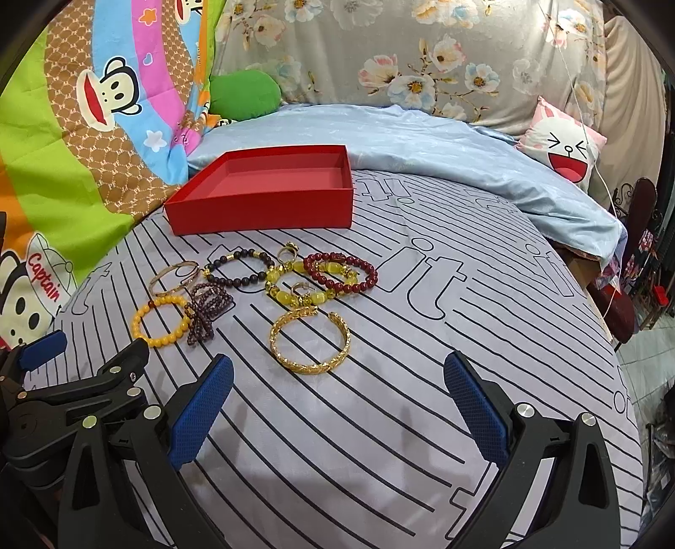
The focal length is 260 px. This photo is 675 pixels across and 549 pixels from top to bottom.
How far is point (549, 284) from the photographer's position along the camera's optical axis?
9.38 inches

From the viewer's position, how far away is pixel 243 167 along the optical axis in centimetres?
46.1

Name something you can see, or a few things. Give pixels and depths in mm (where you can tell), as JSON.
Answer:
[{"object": "empty red box", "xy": [262, 207], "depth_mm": 281}, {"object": "pink face cushion", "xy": [561, 144]}, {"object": "wide gold cuff", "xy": [310, 342], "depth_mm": 191}, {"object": "light blue blanket", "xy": [422, 139], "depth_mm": 604}]

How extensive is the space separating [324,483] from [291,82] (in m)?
1.350

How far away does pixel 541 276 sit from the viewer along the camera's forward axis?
248 millimetres

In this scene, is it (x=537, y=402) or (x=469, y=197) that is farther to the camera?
(x=469, y=197)

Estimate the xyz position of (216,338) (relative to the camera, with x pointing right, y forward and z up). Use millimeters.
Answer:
(-97, 189, -43)

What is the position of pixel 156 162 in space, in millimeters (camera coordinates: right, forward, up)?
(-383, 406, 254)

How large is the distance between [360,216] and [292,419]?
0.256 metres

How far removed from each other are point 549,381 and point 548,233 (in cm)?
46.1

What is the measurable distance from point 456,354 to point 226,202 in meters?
0.277

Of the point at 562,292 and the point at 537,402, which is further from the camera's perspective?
the point at 562,292

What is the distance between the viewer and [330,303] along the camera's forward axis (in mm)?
220

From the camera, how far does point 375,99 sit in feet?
3.232

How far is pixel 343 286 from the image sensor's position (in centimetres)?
21.9

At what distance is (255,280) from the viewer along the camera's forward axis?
23.3cm

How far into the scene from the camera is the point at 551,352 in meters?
0.173

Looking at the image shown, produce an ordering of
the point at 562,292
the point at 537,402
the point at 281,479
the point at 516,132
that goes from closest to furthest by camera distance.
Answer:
the point at 281,479
the point at 537,402
the point at 562,292
the point at 516,132
